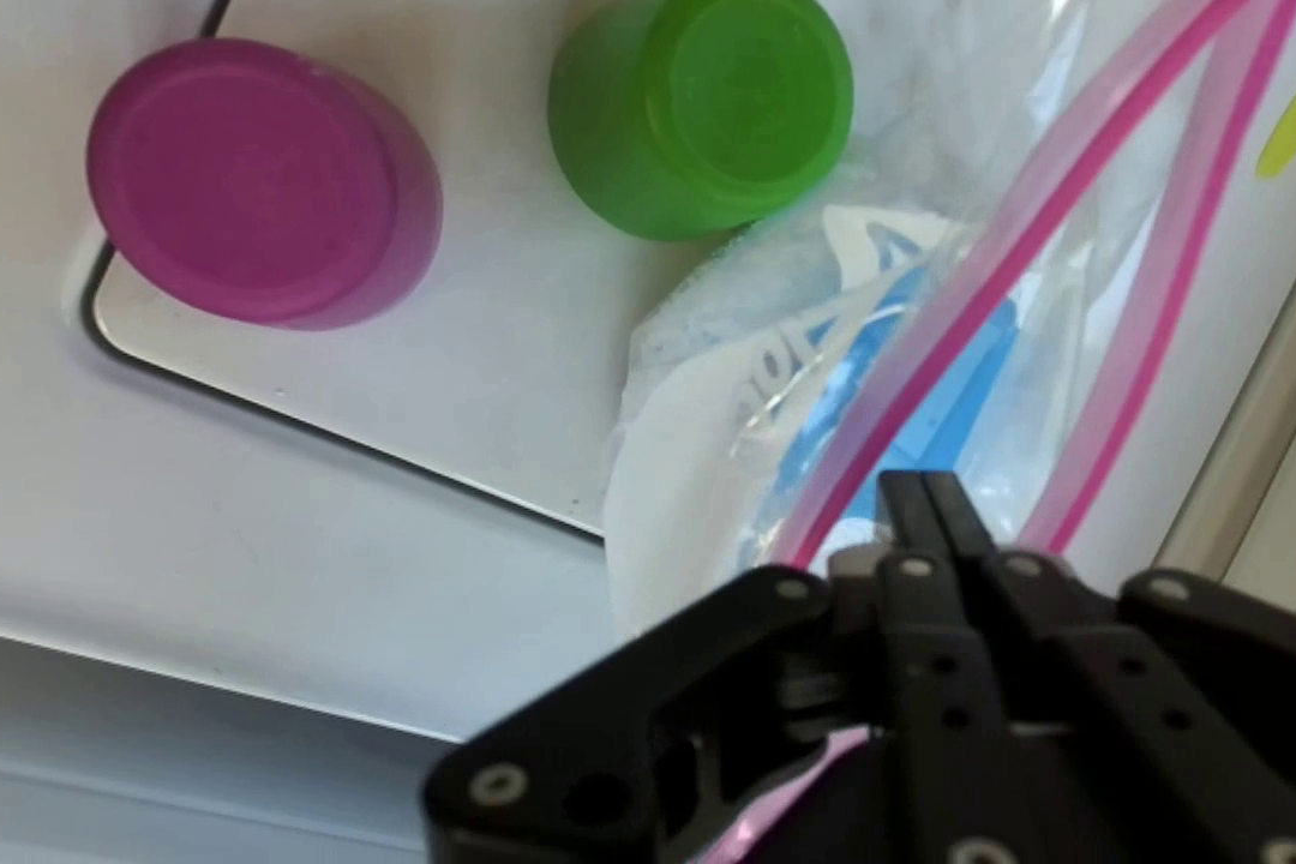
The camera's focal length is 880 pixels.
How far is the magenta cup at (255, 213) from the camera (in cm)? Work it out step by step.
True size ~ 5.6 cm
Edges: (221, 315), (307, 58)
Size in the image = sqrt((307 - 221)**2 + (315 - 58)**2) = 271 px
Distance = focal length * true size / size in the image = 880 * 5.6 / 271 = 18.2 cm
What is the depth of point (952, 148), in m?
0.33
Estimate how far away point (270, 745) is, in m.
0.34
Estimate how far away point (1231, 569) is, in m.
0.45
